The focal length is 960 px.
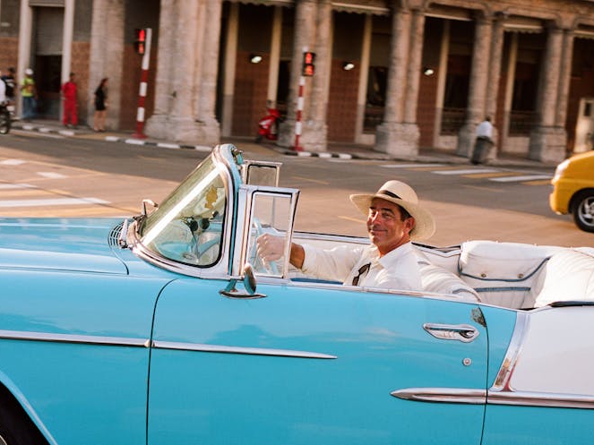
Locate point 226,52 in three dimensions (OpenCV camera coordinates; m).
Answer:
(-2.46, -5.93, 33.40)

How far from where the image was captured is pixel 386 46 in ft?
121

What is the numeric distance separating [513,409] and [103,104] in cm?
2751

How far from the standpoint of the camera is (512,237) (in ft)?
48.4

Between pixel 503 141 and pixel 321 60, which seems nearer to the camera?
pixel 321 60

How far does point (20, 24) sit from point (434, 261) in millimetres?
30347

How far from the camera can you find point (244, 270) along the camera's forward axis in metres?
3.81

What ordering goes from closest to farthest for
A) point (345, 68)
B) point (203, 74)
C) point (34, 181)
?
point (34, 181), point (203, 74), point (345, 68)

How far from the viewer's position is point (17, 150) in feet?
72.7

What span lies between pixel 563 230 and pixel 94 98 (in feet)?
60.9

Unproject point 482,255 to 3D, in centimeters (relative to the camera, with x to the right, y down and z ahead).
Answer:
(104, 19, 536)

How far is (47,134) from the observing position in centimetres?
2798

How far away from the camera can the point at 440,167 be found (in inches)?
1117

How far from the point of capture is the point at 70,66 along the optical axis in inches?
1265

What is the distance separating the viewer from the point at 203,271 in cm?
400

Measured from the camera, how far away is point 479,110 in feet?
116

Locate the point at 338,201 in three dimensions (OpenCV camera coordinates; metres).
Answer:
(0.75, -0.39, 17.36)

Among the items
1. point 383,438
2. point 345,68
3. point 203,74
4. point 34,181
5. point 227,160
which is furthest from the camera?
point 345,68

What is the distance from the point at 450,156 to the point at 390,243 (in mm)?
30157

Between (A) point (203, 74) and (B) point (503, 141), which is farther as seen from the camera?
(B) point (503, 141)

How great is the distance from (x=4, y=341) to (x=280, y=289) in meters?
1.09

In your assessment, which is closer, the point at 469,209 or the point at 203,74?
the point at 469,209

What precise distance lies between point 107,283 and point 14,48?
3153 centimetres
